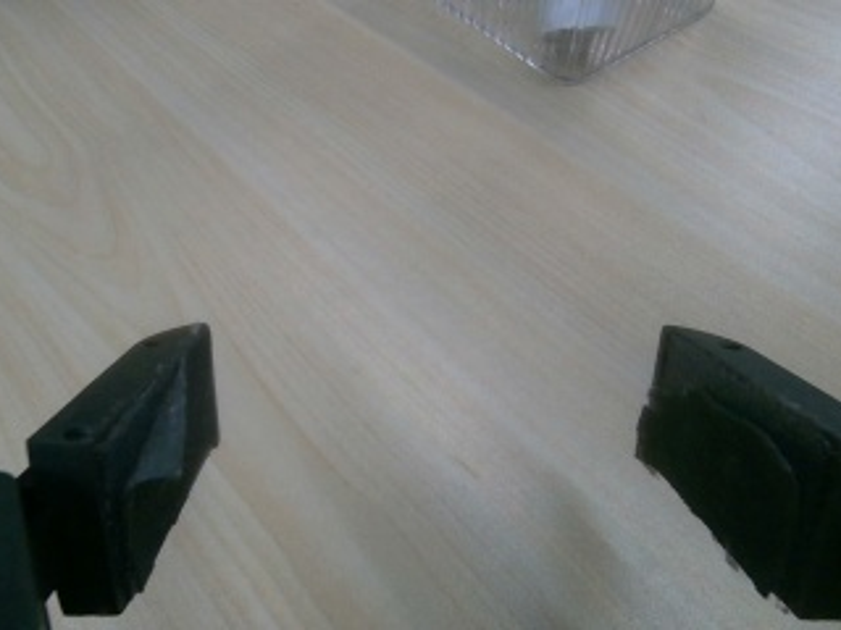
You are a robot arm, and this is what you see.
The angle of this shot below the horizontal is 59 degrees.
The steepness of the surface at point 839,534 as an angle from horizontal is 48 degrees.
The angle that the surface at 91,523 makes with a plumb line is 45 degrees.
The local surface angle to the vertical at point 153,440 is 0 degrees.
